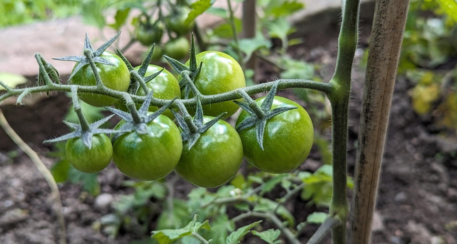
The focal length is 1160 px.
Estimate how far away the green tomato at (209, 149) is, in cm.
42.3
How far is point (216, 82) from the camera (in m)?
0.437
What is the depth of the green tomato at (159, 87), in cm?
43.0
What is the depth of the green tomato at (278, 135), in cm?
42.9
